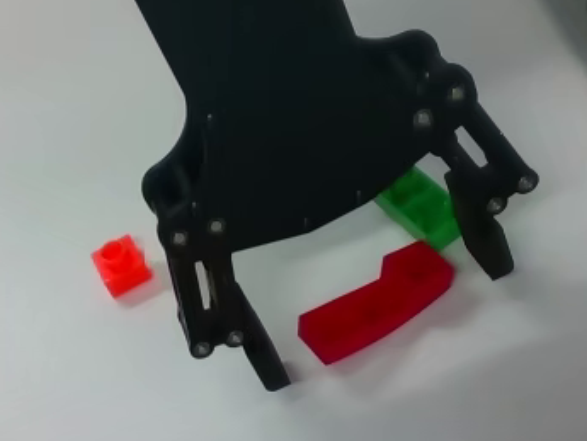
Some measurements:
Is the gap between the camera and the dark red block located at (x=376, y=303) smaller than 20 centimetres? No
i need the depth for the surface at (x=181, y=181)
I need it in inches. 9.9 inches
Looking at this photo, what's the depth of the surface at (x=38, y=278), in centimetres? 36.2 centimetres
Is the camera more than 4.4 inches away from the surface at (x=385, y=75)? Yes
